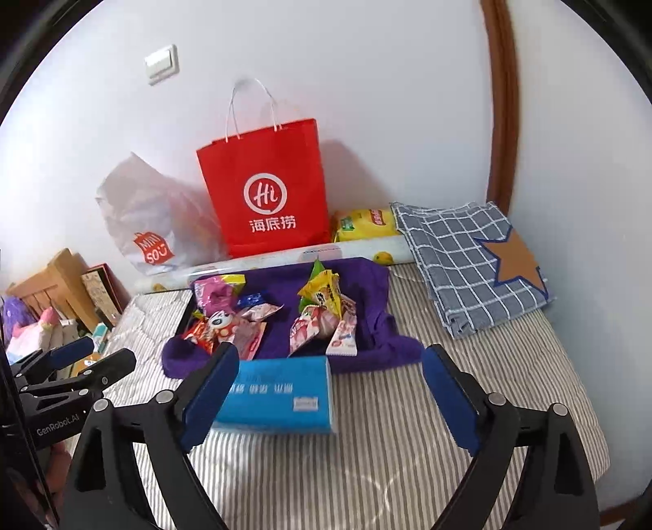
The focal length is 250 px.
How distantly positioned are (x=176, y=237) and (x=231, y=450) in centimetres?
40.9

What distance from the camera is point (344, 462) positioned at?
0.740 ft

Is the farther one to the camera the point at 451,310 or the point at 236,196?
the point at 236,196

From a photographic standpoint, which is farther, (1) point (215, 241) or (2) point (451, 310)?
(1) point (215, 241)

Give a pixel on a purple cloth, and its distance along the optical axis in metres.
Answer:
(379, 298), 0.377 metres

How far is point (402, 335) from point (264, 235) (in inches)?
13.05

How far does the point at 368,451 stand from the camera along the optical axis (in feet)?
0.766

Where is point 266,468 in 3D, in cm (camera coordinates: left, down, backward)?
(7.5, 22.1, -22.3)

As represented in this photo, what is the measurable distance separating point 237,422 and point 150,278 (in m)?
0.436

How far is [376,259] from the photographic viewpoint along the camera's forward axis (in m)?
0.466

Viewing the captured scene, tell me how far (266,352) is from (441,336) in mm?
263

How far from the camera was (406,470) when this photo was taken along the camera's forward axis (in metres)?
0.208

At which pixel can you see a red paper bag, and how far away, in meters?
(268, 192), 0.436 meters

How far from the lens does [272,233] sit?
1.623 ft

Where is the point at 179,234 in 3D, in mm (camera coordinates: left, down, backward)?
(312, -90, -444)

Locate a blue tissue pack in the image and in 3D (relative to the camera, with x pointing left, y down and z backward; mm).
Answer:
(276, 391), at (58, 122, -246)

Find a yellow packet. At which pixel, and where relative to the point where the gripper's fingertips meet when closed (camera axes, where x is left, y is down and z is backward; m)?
(367, 224), offset (-0.076, -0.150, -0.398)

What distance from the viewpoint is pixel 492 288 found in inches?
14.57

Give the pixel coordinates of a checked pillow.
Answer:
(469,261)

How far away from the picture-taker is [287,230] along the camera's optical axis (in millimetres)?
489

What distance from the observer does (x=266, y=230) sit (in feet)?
1.610

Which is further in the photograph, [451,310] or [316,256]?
[316,256]
